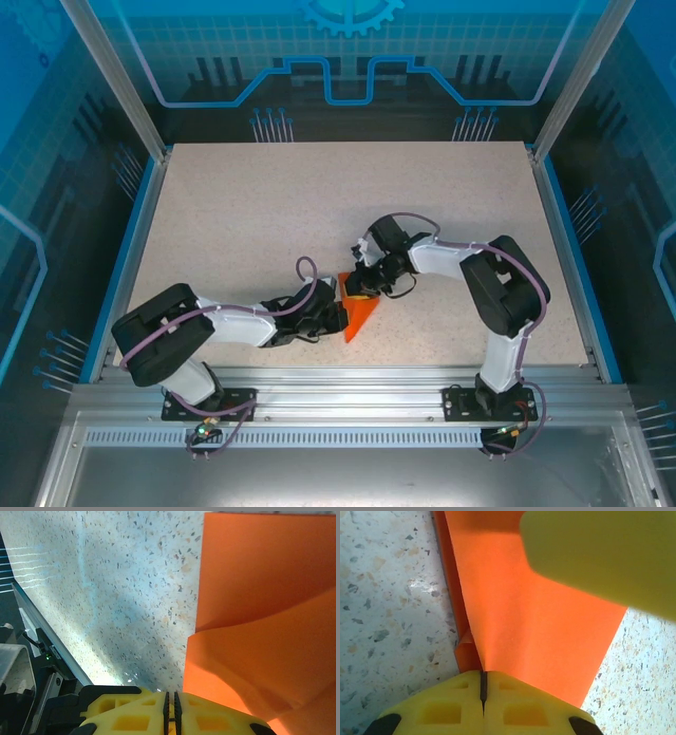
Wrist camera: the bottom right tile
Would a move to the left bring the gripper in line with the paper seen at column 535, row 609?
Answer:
no
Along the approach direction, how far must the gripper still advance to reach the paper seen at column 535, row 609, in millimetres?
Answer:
approx. 22 millimetres
